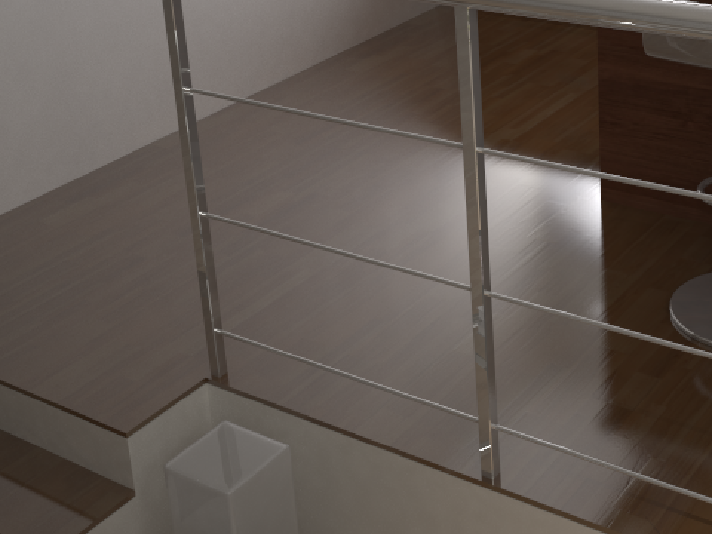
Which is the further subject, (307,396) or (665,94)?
(665,94)

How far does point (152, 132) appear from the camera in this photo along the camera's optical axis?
450cm

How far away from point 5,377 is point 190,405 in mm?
468

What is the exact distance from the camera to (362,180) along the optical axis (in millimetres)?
4089

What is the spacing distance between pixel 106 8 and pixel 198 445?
1.85 meters

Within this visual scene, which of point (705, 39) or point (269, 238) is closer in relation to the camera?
point (705, 39)

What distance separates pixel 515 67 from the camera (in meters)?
4.90

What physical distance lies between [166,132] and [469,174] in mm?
2328

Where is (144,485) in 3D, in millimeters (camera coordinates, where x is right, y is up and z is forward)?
(-472, -480, 3085)

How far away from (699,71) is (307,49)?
2000 mm

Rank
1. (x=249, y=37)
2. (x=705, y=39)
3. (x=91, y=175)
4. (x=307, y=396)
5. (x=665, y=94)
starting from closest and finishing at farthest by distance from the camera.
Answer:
(x=705, y=39), (x=307, y=396), (x=665, y=94), (x=91, y=175), (x=249, y=37)

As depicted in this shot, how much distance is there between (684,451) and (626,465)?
0.13 m

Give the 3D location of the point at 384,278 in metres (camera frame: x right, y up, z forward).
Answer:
(0.08, -0.03, 3.52)

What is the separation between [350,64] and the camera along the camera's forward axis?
509cm

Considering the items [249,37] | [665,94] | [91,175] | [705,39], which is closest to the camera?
[705,39]

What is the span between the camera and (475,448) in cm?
282

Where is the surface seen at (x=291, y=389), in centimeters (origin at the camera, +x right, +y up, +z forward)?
(-15, -27, 309)

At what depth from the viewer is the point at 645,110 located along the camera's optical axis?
359 cm

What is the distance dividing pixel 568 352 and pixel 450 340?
0.29m

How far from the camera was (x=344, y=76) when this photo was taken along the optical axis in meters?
4.97

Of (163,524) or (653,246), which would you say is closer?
(163,524)

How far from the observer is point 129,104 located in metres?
4.39

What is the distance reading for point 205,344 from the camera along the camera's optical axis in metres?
3.29
